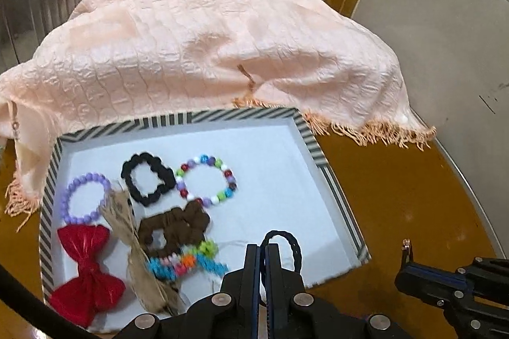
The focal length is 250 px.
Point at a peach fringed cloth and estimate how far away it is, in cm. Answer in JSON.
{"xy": [186, 36], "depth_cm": 26.7}
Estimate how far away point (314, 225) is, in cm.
28.3
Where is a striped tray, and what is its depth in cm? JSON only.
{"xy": [262, 142], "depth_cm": 32.8}
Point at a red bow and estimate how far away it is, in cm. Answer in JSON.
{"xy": [93, 292], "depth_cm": 16.9}
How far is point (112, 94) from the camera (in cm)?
26.3
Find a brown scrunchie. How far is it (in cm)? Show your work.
Pixel: (184, 227)
Edge pixels: (167, 211), (181, 247)
Span in pixels = sqrt((181 - 167)^2 + (247 - 211)^2) = 39 px
Physical span: about 3.7 cm
Distance = focal length * physical span / span in pixels = 250 * 3.7 / 39 = 23.7 cm
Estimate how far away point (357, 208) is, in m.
0.313
